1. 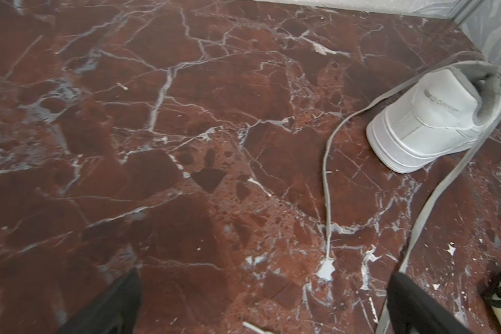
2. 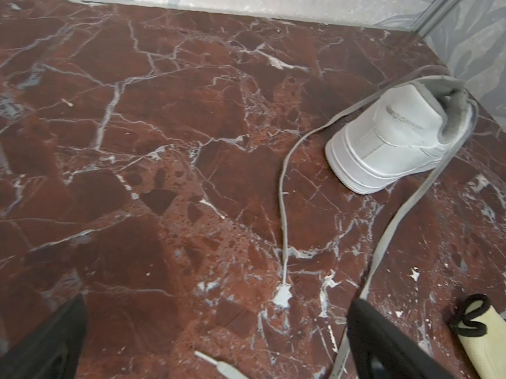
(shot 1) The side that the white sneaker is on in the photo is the right.
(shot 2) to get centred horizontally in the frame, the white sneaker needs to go left.
